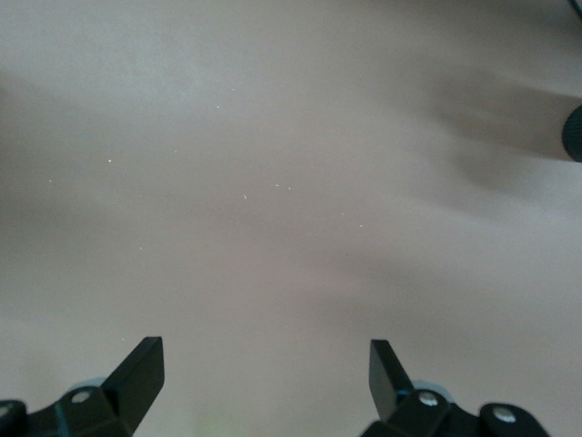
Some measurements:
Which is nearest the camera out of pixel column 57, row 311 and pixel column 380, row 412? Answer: Pixel column 380, row 412 sits closer.
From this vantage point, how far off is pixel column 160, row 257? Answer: It's roughly 58.4 centimetres from the lens.
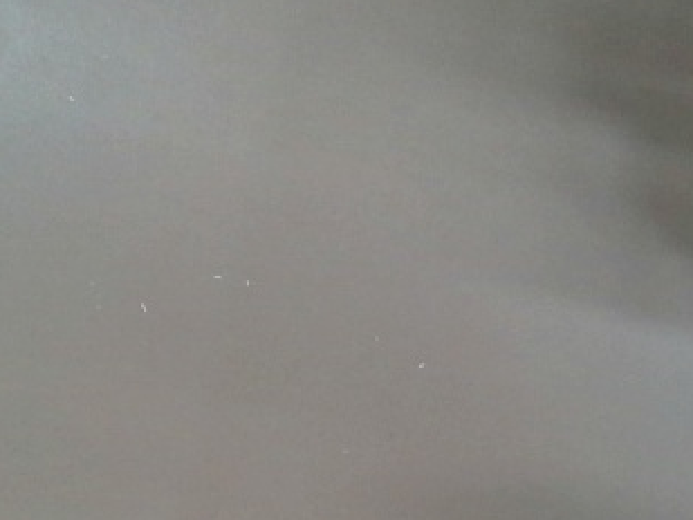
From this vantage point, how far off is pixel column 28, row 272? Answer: It's roughly 57.5 centimetres from the lens.
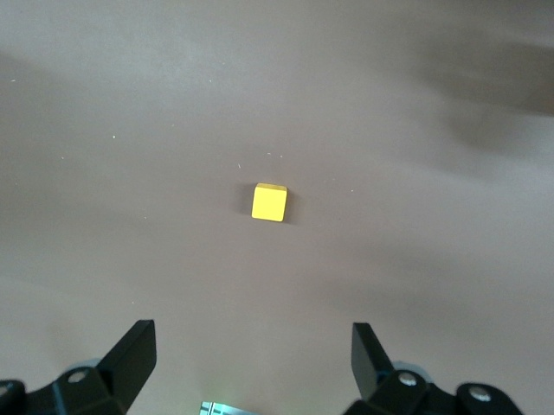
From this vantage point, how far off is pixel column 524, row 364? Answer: It's roughly 60.7 centimetres from the lens.
